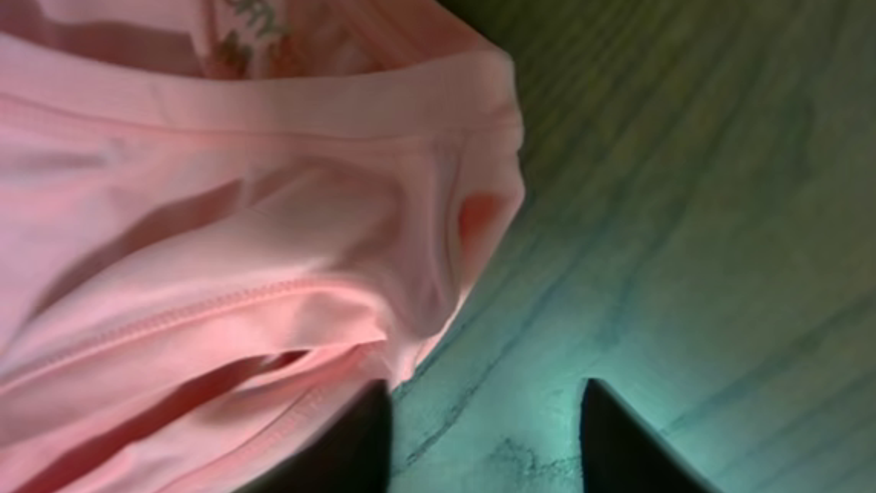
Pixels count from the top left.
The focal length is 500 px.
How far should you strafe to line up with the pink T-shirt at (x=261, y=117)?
5.9 cm left
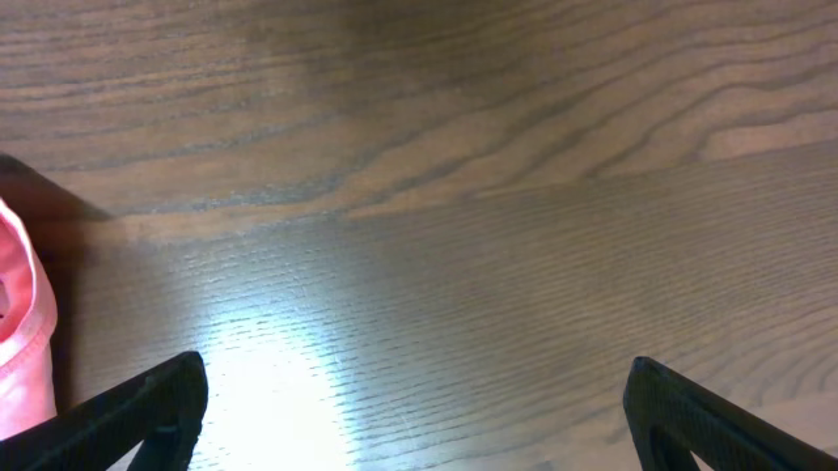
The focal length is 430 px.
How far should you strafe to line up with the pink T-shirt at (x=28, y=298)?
18.8 cm left
